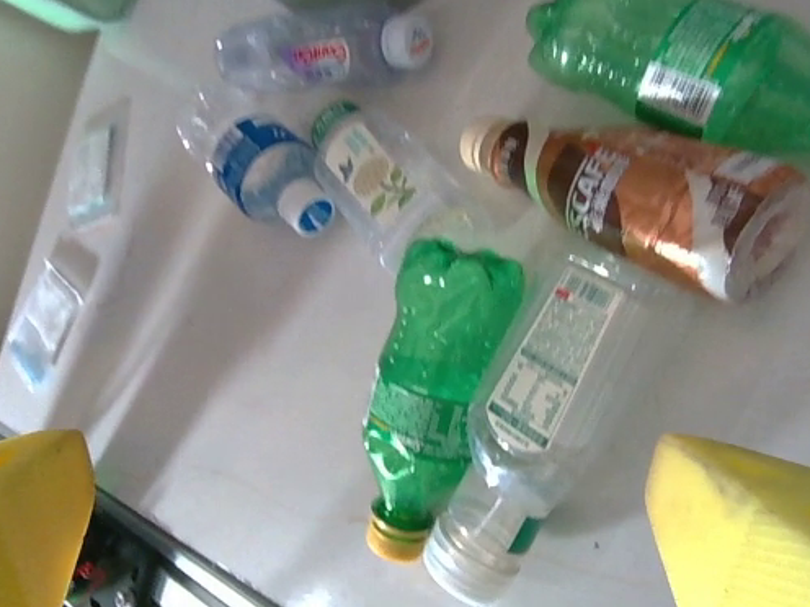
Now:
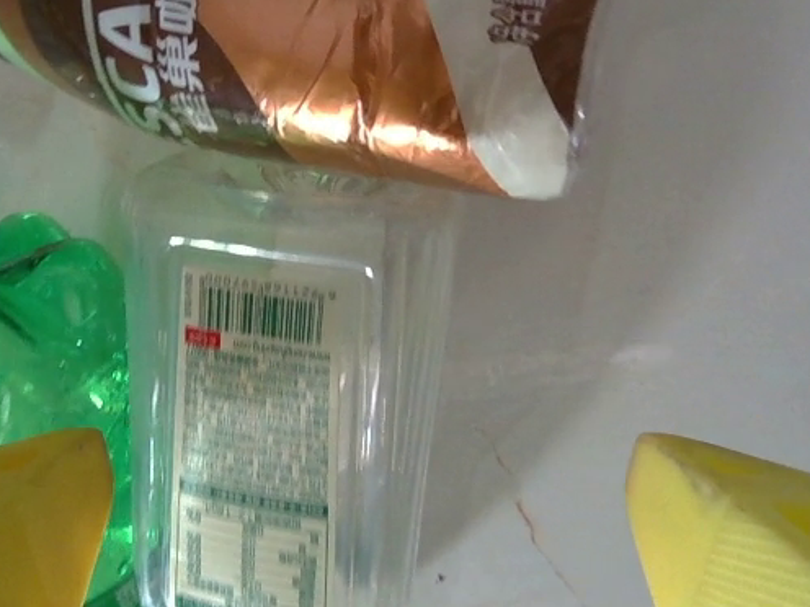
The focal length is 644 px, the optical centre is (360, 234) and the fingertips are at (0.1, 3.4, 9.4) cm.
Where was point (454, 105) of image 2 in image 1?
[691, 241]
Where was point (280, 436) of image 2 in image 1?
[572, 342]
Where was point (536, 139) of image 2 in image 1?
[716, 260]
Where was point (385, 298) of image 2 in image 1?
[641, 304]
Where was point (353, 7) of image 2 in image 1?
[667, 202]
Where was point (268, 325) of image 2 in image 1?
[589, 296]
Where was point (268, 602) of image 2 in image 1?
[530, 417]
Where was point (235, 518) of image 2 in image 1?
[537, 372]
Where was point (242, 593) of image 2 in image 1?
[521, 408]
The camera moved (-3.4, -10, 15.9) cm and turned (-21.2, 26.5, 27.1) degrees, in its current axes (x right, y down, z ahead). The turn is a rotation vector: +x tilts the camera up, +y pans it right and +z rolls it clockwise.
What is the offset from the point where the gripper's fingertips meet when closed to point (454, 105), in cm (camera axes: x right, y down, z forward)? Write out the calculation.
In image 1: (691, 241)
Lens distortion: small
Without the rotation = (691, 241) rotated by (21.2, -26.5, -27.1) degrees = (301, -75)
Disparity in y = -75 - 105 = -180 px
Pixels from centre = -75 - 234 = -309 px
Depth = (focal length * move down - pixels from centre * move ahead) / disparity = (644 * (-10) - (-309) * 15.9) / (-180) = (-6440 - (-4913.1)) / (-180) = -1526.9 / (-180) = 8.5 cm
Right of the camera = (x - centre x) * depth / focal length = (454 - 360) * 8.5 / 644 = 1.2 cm
Down from the camera = (y - centre y) * depth / focal length = (105 - 234) * 8.5 / 644 = -1.7 cm
Offset = (right, down, depth) - fingertips = (1.2, -1.7, 8.5) - (0.1, 3.4, 9.4) = (1.1, -5.1, -0.9) cm
Would closing now pinch that exact spot? no
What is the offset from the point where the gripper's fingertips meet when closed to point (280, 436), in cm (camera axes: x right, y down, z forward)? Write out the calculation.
In image 1: (572, 342)
Lens distortion: small
Without the rotation = (572, 342) rotated by (21.2, -26.5, -27.1) degrees = (243, 69)
Disparity in y = 69 - 436 = -367 px
Pixels from centre = 69 - 234 = -165 px
Depth = (focal length * move down - pixels from centre * move ahead) / disparity = (644 * (-10) - (-165) * 15.9) / (-367) = (-6440 - (-2623.5)) / (-367) = -3816.5 / (-367) = 10.4 cm
Right of the camera = (x - centre x) * depth / focal length = (280 - 360) * 10.4 / 644 = -1.3 cm
Down from the camera = (y - centre y) * depth / focal length = (436 - 234) * 10.4 / 644 = 3.3 cm
Offset = (right, down, depth) - fingertips = (-1.3, 3.3, 10.4) - (0.1, 3.4, 9.4) = (-1.4, -0.1, 1.0) cm
Would closing now pinch that exact spot? maybe
